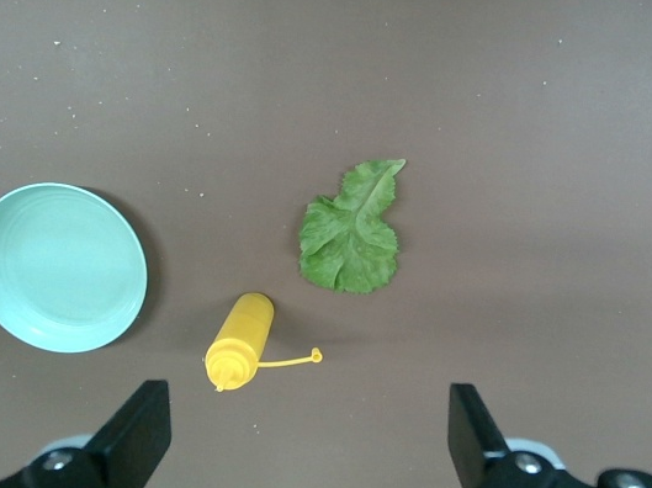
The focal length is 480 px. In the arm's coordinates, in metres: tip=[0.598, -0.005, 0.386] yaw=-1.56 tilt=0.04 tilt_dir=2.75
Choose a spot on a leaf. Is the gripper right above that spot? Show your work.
Leaf: at (349, 247)
Spot straight below the gripper: (338, 224)
Offset right in the image ≈ 0.013 m
Offset up in the image ≈ -0.026 m
Image right, in the arm's axes = (cos(yaw), sin(yaw)) = (cos(-1.56), sin(-1.56)) = (0.011, -1.000)
Image up, in the arm's axes = (-sin(yaw), cos(yaw)) = (1.000, 0.011)
Move = offset right × image right + offset up × image up = 0.013 × (0.011, -1.000) + (-0.026) × (1.000, 0.011) = (-0.026, -0.013) m
Goal = tip + move = (0.598, -0.005) + (-0.026, -0.013) = (0.572, -0.018) m
Length of the move = √((-0.026)² + (-0.013)²) = 0.029 m
Lined up (within 0.02 m)? 0.029 ≥ 0.02, so no
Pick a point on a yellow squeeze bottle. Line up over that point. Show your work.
Yellow squeeze bottle: at (234, 354)
Spot straight below the gripper: (338, 224)
Offset right in the image ≈ -0.090 m
Offset up in the image ≈ -0.094 m
Image right, in the arm's axes = (cos(yaw), sin(yaw)) = (cos(-1.56), sin(-1.56)) = (0.011, -1.000)
Image up, in the arm's axes = (-sin(yaw), cos(yaw)) = (1.000, 0.011)
Move = offset right × image right + offset up × image up = -0.090 × (0.011, -1.000) + (-0.094) × (1.000, 0.011) = (-0.095, 0.089) m
Goal = tip + move = (0.598, -0.005) + (-0.095, 0.089) = (0.503, 0.084) m
Length of the move = √((-0.095)² + 0.089²) = 0.130 m
Lined up to begin with (within 0.02 m)? 0.130 ≥ 0.02, so no
